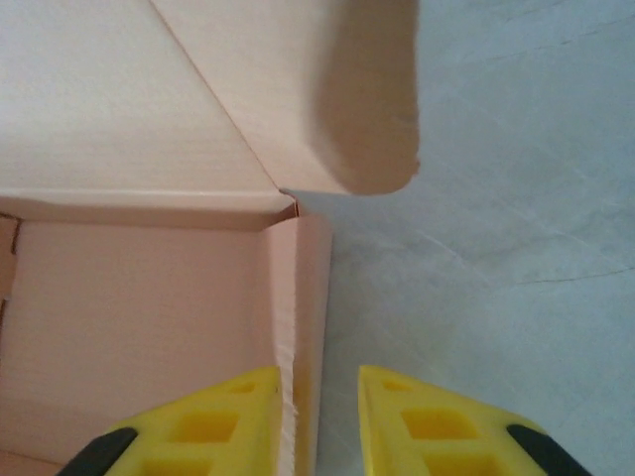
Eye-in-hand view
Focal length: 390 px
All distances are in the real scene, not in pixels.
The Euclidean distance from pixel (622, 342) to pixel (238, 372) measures 124 mm.
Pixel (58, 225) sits 173 mm from the camera.
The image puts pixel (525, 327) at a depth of 121 mm.
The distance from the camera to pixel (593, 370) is 115 mm.
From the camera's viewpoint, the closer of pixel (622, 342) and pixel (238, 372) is pixel (622, 342).
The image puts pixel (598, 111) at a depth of 122 mm.
